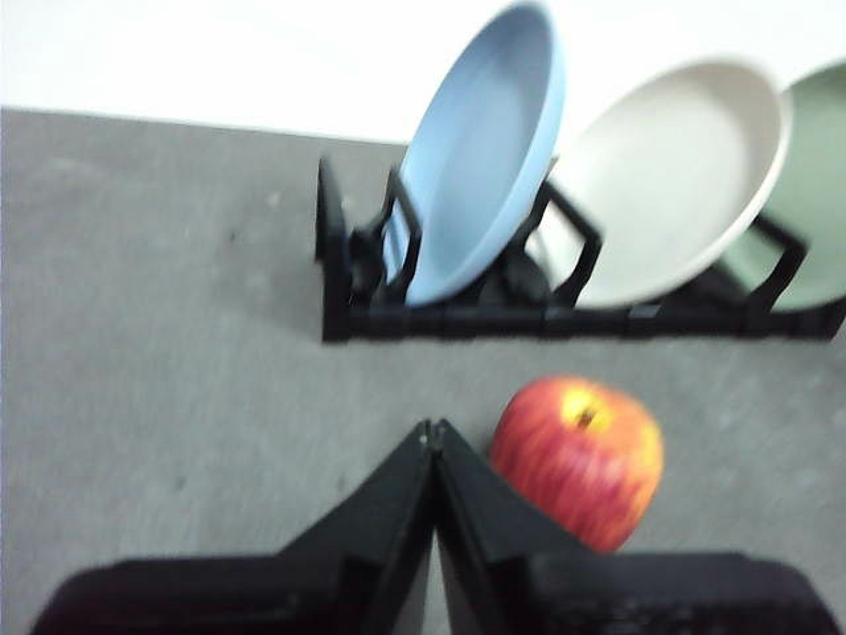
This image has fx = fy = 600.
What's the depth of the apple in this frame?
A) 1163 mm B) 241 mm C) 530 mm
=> B
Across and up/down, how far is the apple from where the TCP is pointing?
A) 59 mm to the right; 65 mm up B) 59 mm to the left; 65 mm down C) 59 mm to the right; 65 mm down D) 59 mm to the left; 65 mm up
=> C
